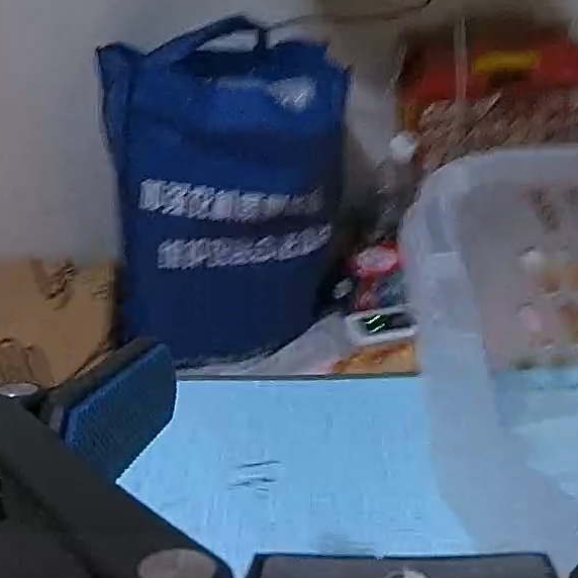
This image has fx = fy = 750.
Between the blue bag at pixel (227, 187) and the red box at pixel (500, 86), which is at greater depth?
The red box.

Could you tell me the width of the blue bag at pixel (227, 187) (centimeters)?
24.6 centimeters.

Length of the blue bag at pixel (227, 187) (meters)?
0.374 meters.

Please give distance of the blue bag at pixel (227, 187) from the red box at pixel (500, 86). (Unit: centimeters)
39.2 centimeters.

